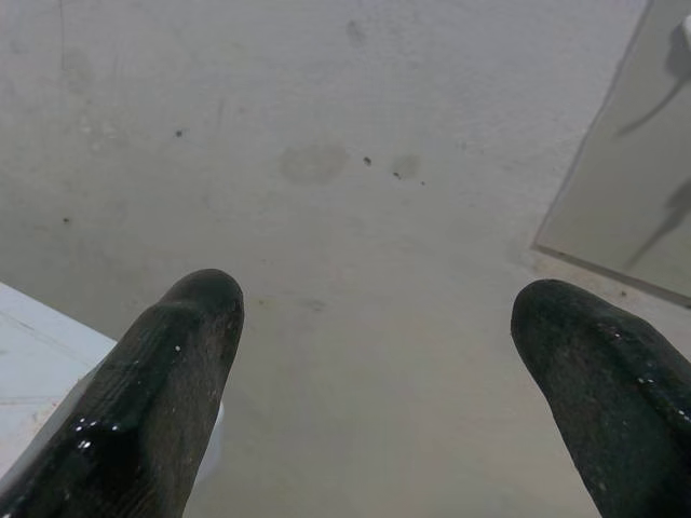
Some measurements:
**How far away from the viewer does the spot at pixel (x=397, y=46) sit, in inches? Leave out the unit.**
16.0

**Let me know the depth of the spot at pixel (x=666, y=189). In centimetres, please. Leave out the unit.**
37.0

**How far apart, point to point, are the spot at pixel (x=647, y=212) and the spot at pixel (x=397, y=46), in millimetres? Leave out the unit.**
266

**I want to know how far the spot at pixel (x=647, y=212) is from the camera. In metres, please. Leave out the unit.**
0.380

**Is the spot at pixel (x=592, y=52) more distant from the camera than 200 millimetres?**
yes

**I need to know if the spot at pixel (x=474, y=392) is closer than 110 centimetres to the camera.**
yes

